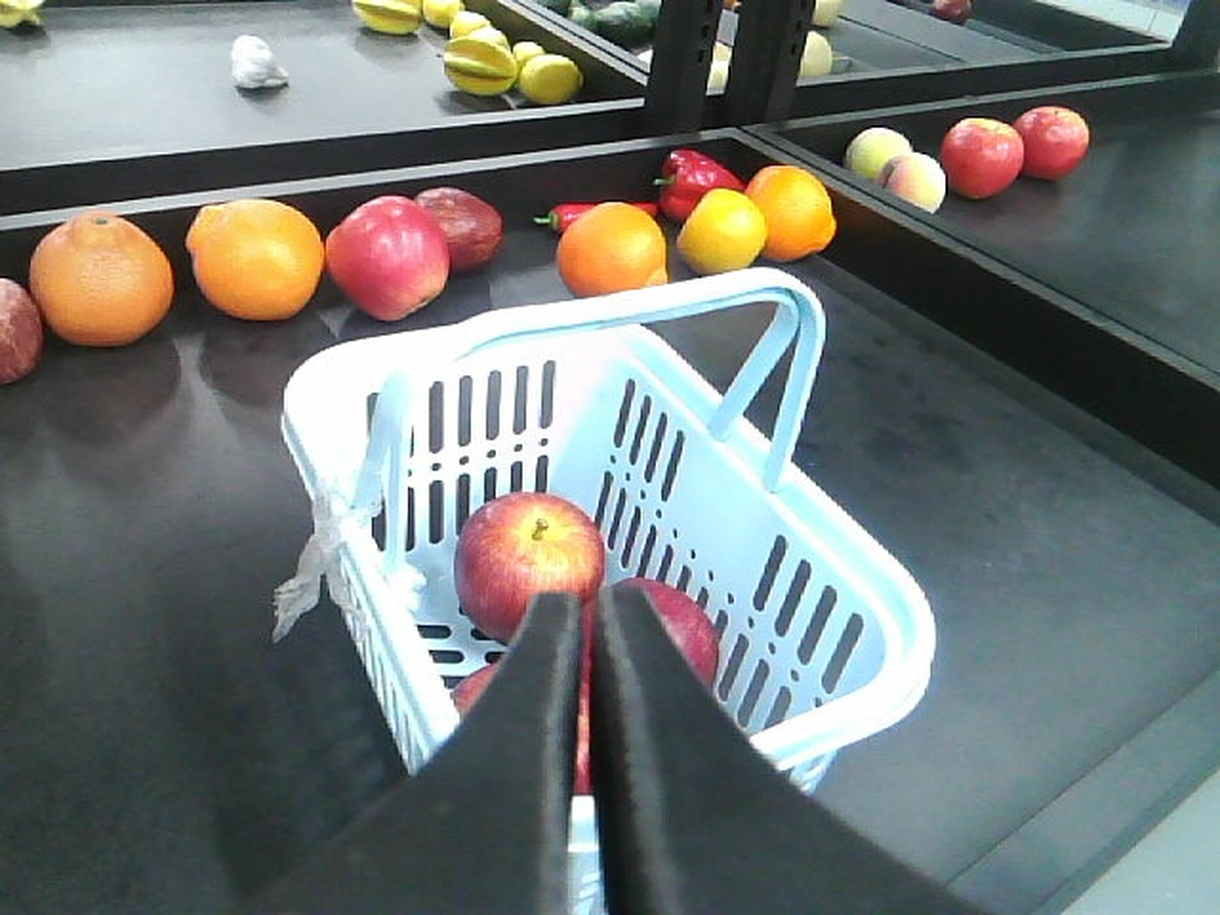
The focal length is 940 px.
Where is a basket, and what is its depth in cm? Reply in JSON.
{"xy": [832, 614], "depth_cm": 39.3}
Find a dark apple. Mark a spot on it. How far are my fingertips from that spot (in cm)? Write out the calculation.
Where the fingertips would meet: pixel (589, 648), depth: about 12.0 cm
Dark apple: pixel (980, 147), depth: about 111.0 cm
Forward = object depth - fingertip depth = 111.0 - 12.0 = 99.0 cm
Right of the fingertips: about 46.0 cm
Down from the fingertips: about -34.3 cm
Distance = sqrt(forward^2 + right^2 + down^2) = sqrt(99.0^2 + 46.0^2 + (-34.3)^2) = 114.4 cm
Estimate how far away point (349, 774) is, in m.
0.434
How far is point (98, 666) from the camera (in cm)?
46.6
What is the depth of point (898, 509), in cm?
64.1
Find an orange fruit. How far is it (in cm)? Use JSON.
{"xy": [100, 275], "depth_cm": 64.0}
